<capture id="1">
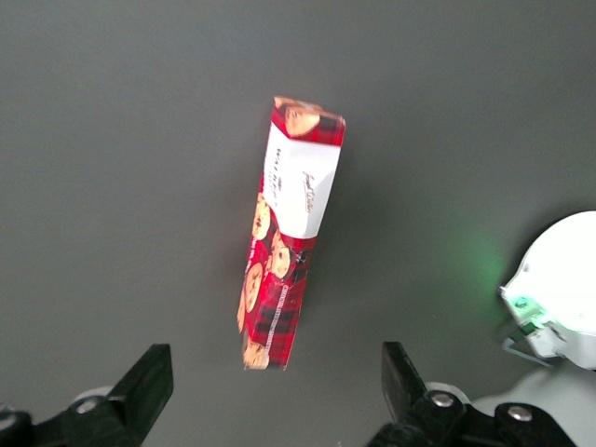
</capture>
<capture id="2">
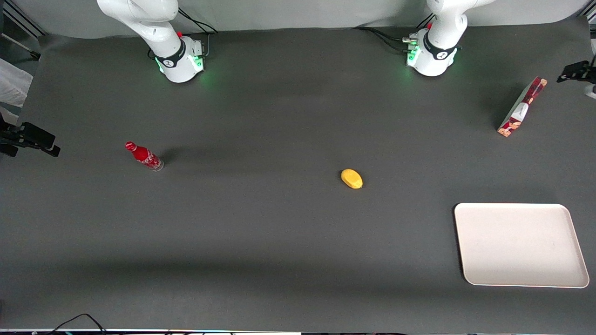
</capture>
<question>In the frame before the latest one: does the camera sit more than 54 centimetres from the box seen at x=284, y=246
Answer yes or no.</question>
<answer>no</answer>
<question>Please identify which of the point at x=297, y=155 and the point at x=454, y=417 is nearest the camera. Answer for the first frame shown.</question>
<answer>the point at x=454, y=417</answer>
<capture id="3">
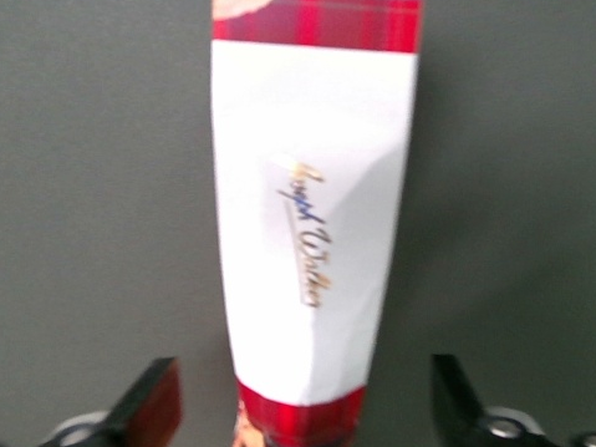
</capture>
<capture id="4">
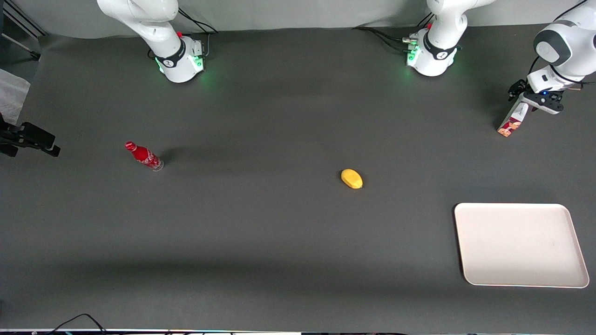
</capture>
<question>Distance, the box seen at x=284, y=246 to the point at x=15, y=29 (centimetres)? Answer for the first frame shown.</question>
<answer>27.4 centimetres</answer>
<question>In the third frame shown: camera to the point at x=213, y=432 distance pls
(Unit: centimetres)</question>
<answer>21.0 centimetres</answer>
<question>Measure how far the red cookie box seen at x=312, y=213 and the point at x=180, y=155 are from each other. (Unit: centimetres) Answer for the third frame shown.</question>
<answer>8.7 centimetres</answer>
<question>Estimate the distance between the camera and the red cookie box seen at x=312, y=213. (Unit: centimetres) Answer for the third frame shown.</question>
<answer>10.5 centimetres</answer>
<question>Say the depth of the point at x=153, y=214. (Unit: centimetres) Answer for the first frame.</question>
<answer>37.0 centimetres</answer>
